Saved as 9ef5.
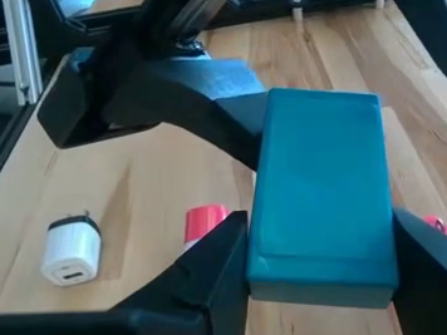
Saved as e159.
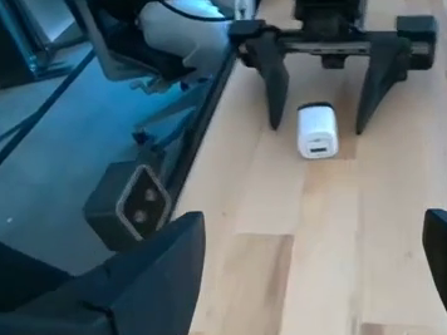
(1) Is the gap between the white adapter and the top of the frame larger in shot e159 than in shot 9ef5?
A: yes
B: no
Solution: B
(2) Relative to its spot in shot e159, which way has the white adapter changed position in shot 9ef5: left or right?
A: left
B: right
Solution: A
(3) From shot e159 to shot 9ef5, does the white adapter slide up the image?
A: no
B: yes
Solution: A
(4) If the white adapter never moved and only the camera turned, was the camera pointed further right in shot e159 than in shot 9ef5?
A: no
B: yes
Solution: A
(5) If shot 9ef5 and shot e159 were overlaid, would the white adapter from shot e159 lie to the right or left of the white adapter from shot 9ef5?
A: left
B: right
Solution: B
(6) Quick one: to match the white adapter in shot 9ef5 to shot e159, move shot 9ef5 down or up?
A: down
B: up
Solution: B
